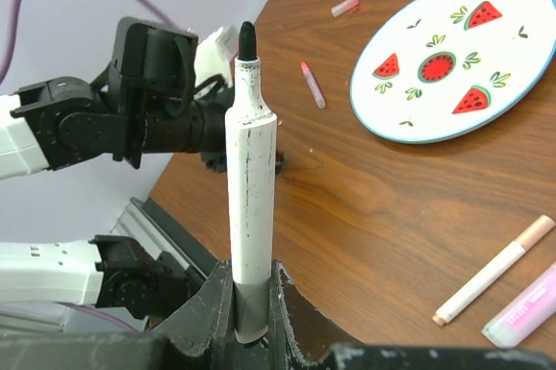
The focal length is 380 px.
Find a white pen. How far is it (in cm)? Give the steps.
Location: (251, 161)
Edge pixels: (228, 182), (274, 182)
Size in pixels = 274 - 228 = 46 px
Real size ≈ 1.2 cm
Depth = focal length * real size / size in pixels = 380 * 1.2 / 46 = 9.9 cm
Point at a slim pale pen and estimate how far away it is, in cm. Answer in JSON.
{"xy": [489, 282], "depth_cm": 31.1}
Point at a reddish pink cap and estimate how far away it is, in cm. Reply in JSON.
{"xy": [346, 6], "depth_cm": 54.6}
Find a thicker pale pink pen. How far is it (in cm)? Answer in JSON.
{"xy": [523, 315], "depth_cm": 28.2}
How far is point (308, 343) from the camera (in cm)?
7.3
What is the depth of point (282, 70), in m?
0.60
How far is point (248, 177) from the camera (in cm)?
9.8
